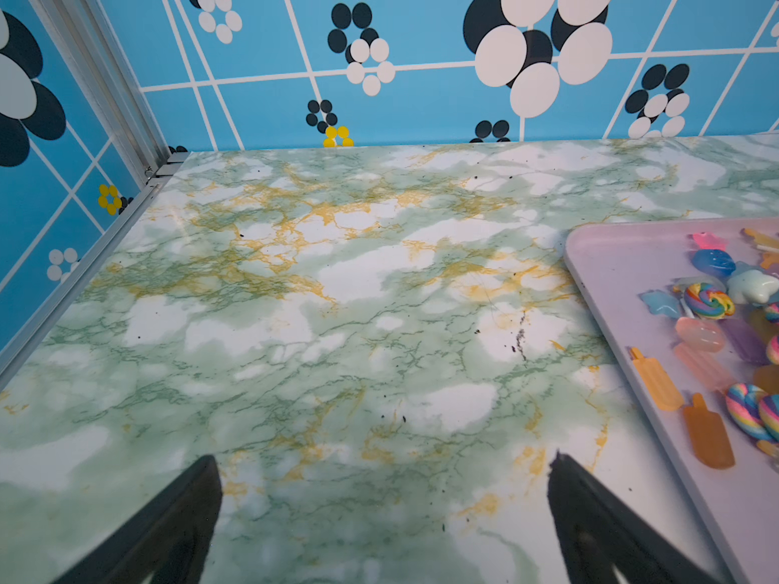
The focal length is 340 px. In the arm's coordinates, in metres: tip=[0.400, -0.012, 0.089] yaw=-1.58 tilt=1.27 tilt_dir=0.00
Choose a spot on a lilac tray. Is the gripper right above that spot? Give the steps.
Lilac tray: pixel (773, 527)
Going straight down, the gripper lands at: (382, 540)
Gap right in the picture ≈ 0.172 m
Gap up in the picture ≈ 0.002 m
Picture right, in the arm's axes = (cos(yaw), sin(yaw)) = (cos(-1.58), sin(-1.58)) = (-0.009, -1.000)
Picture up, in the arm's axes = (-sin(yaw), cos(yaw)) = (1.000, -0.009)
Move = gap right × picture right + gap up × picture up = 0.172 × (-0.009, -1.000) + 0.002 × (1.000, -0.009) = (0.000, -0.172) m
New position = tip + move = (0.400, -0.012) + (0.000, -0.172) = (0.400, -0.184) m
Length of the move = √(0.000² + (-0.172)²) = 0.172 m
Lined up (within 0.02 m)? 0.172 ≥ 0.02, so no
